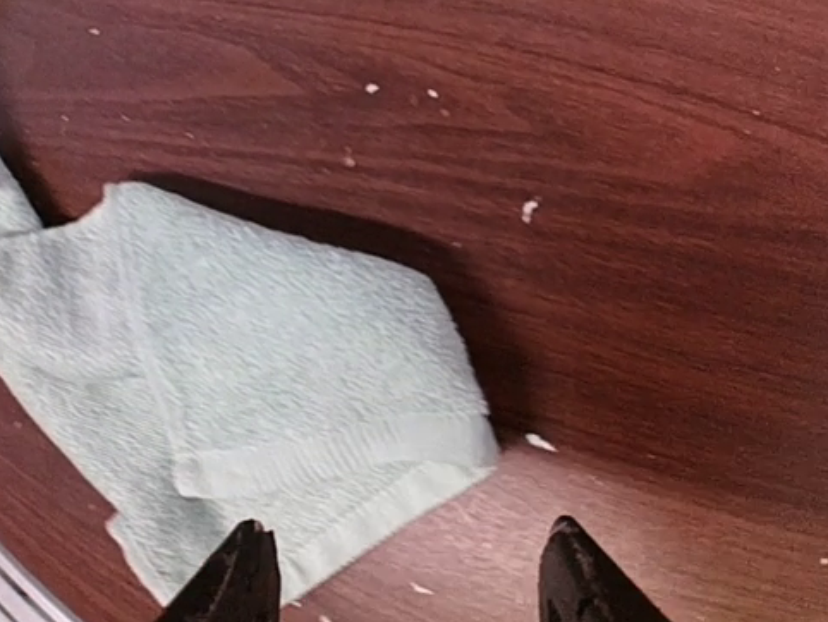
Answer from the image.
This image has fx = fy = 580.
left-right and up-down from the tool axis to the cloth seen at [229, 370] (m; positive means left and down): 0.06, 0.02
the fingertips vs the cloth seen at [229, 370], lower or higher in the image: lower
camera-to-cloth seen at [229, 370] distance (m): 0.18
